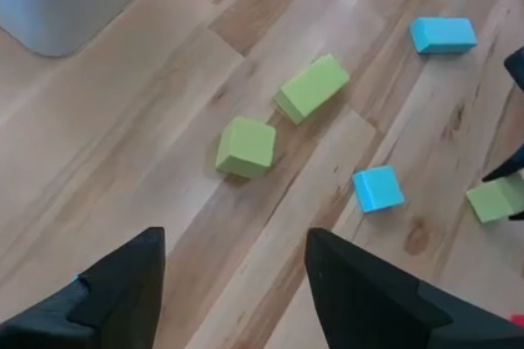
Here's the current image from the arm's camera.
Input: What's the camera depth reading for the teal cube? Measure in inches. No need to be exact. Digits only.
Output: 12
